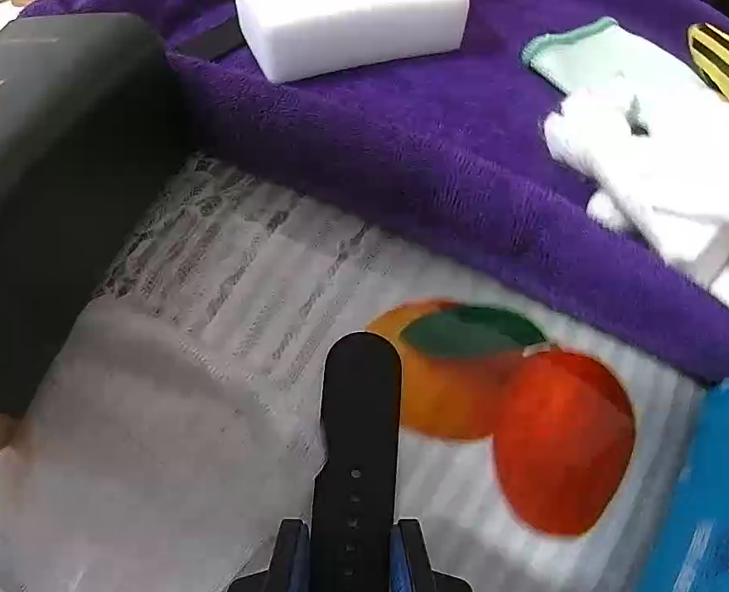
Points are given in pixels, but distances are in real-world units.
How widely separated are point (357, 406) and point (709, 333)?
0.317 feet

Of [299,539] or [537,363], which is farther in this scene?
[537,363]

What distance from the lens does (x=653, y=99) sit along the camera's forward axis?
0.161 meters

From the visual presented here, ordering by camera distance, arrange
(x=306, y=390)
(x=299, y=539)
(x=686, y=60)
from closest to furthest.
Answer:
(x=299, y=539), (x=306, y=390), (x=686, y=60)

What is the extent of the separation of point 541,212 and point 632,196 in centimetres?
3.6

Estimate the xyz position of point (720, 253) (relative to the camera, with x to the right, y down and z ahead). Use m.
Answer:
(0.098, -0.017, 0.117)

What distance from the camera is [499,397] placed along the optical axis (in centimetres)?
13.4

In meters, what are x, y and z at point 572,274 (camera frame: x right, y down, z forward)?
(0.054, -0.007, 0.126)

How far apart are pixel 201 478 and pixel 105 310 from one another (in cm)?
6.3

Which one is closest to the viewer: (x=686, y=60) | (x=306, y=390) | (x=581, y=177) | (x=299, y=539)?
(x=299, y=539)

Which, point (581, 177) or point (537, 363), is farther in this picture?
point (581, 177)

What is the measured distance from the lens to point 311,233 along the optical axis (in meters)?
0.157

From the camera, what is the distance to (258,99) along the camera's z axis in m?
0.138

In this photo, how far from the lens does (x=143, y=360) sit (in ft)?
0.455

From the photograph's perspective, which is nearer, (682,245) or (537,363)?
(682,245)

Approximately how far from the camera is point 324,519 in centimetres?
11.5

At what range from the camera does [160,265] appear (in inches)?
6.02

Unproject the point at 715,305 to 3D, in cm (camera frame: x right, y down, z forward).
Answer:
(9.0, -0.2, 11.0)

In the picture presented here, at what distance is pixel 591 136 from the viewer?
0.152 m

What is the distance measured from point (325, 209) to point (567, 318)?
0.081 metres

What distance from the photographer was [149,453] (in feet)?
0.414

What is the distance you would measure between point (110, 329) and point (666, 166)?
0.568ft

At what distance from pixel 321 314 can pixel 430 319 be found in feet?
0.101
